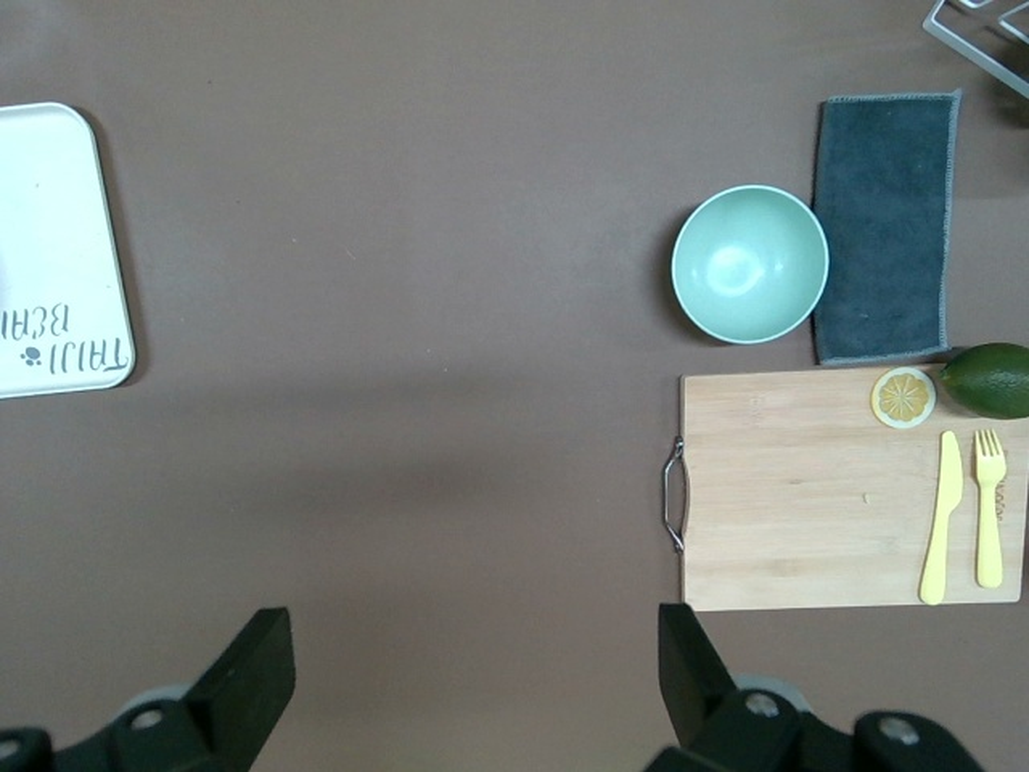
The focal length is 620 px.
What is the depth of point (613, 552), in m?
0.62
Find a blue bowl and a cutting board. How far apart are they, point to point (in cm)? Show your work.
Blue bowl: at (751, 250), depth ≈ 56.6 cm
Cutting board: at (812, 497), depth ≈ 59.7 cm
Difference across the image ≈ 24.2 cm
Depth difference = 59.7 − 56.6 = 3.1 cm
Total distance = √(difference across the image² + depth difference²) = √(24.2² + 3.1²) = 24.4 cm
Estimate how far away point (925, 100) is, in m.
0.55
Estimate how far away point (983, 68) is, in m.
0.55
